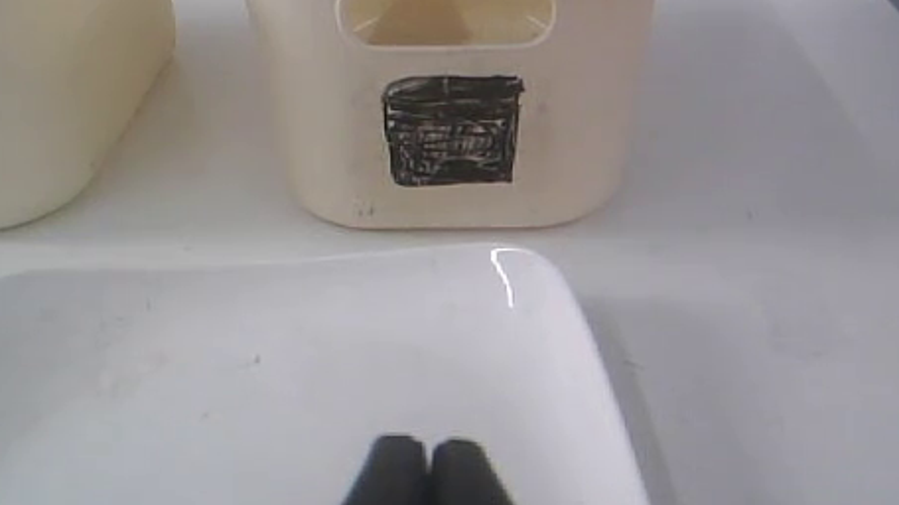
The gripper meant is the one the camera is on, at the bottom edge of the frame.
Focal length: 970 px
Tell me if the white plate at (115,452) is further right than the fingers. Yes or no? No.
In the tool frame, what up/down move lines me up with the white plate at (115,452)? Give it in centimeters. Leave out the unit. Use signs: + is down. 11.9
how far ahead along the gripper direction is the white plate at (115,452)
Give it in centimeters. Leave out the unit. 19.8
